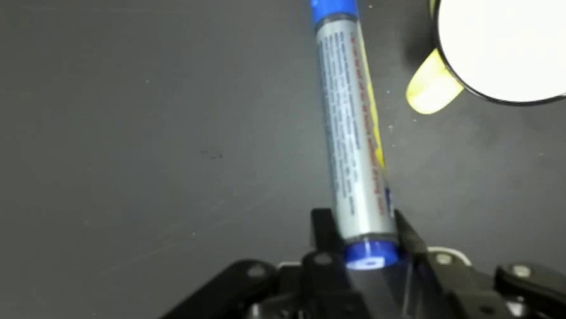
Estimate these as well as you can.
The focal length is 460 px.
At what distance from the camera does the blue marker at column 353, row 125 appear? Roughly is fine.
Answer:
16 centimetres
Tell me the distance between the camera and the point at column 545, row 82. Roughly is fine.
Answer:
24 centimetres
Checking: how far is the point at column 498, row 25 from my camera right now? Roughly is fine.
Answer:
23 centimetres
Find the real distance, not the image one, between the blue marker at column 353, row 125 and the point at column 225, row 211. Roughly is fine.
Answer:
27 centimetres
Check: the point at column 536, row 104 nearer than 46 centimetres to camera?
Answer:
Yep
